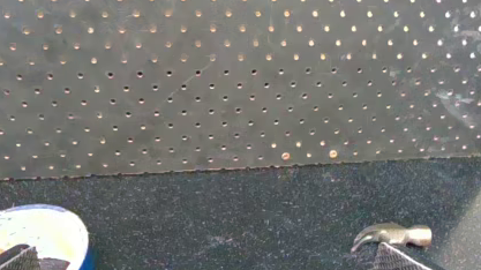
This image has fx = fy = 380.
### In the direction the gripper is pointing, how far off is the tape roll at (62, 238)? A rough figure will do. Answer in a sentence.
Counting only the direction the gripper points, the tape roll at (62, 238) is ahead of the jaw tips by 0.13 m.

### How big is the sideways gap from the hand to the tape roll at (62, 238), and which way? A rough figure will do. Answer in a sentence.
With respect to the gripper tips, the lateral displacement of the tape roll at (62, 238) is 0.11 m to the left.

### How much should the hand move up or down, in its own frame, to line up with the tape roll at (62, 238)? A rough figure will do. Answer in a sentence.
The TCP, moving up or down in the gripper's frame to center on the tape roll at (62, 238), needs to go 0.12 m down.

